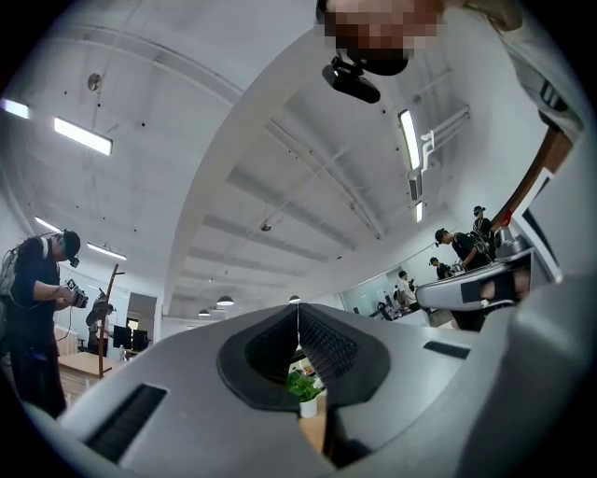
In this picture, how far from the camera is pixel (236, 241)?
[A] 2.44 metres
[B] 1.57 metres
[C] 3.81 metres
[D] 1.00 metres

[C] 3.81 metres

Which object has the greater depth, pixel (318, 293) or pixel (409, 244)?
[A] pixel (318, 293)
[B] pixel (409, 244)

[A] pixel (318, 293)

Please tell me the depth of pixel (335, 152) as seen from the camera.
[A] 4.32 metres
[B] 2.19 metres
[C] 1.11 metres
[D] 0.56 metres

[B] 2.19 metres

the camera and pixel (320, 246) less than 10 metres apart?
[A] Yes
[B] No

[A] Yes

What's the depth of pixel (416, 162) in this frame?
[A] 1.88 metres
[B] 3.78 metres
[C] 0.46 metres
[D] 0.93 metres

[A] 1.88 metres

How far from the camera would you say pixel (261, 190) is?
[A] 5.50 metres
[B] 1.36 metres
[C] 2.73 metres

[C] 2.73 metres

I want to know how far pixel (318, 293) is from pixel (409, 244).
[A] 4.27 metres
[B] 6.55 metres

[A] 4.27 metres

